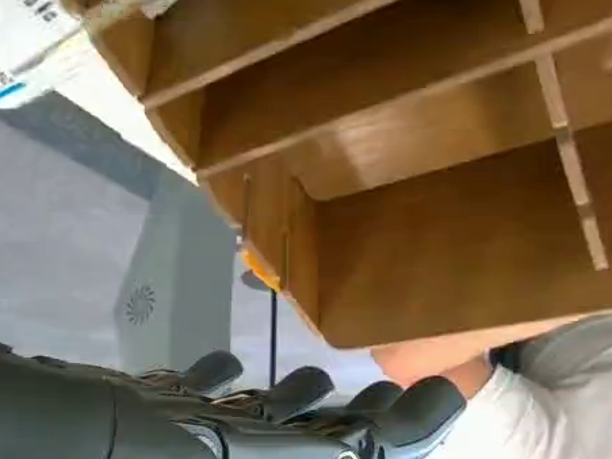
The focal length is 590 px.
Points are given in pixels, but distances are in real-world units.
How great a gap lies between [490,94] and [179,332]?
3.804ft

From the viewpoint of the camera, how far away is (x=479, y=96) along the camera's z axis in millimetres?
189

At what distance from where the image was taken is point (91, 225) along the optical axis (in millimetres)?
2110

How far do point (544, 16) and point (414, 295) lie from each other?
0.323 feet

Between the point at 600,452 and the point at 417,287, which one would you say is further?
the point at 600,452

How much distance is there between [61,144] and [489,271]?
5.452 ft

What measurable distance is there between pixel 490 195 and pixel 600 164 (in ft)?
0.11

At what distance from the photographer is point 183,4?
167 mm

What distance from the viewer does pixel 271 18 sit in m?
0.14

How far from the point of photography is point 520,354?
29.84 inches

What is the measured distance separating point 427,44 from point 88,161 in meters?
1.73

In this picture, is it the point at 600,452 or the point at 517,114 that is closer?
the point at 517,114

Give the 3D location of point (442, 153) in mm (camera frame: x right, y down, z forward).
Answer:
(48, -26, 209)

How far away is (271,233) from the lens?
0.20 metres

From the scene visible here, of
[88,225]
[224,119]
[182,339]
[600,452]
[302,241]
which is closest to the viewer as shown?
[224,119]

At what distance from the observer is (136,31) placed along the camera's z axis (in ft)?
0.53

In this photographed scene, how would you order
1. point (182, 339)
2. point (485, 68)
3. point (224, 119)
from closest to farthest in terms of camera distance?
point (485, 68) < point (224, 119) < point (182, 339)

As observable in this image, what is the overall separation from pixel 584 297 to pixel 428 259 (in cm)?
5.1

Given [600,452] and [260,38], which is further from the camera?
[600,452]

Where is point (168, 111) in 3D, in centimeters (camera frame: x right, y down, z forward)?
(-3.9, -3.3, 16.7)

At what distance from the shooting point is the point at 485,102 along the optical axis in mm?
190

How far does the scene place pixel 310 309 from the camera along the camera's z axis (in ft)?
0.70

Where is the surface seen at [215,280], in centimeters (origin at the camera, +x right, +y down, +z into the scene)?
(-21.8, 12.5, 140.3)
